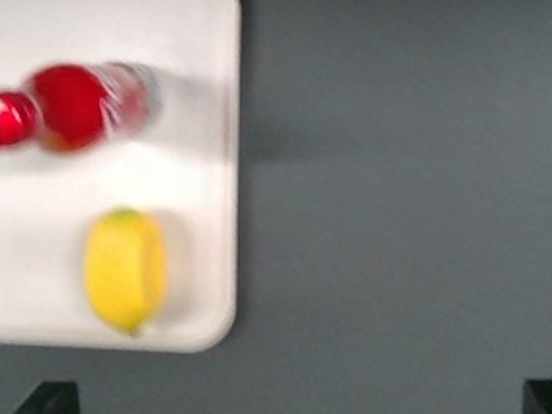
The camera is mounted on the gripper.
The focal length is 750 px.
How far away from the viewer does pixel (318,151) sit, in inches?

It's about 20 in away.

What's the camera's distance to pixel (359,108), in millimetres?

Depth: 513 mm.

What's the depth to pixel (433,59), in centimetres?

I'd say 50 cm.

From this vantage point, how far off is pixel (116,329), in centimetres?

About 51 cm from the camera.

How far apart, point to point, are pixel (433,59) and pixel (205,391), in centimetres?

Straight line: 28 cm.

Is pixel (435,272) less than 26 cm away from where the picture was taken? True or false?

False.

